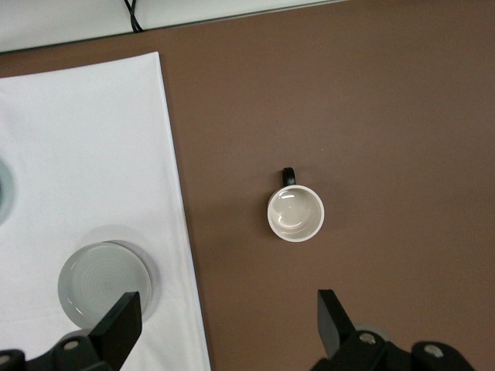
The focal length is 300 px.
Relative to my fingers, the mug is on my right.
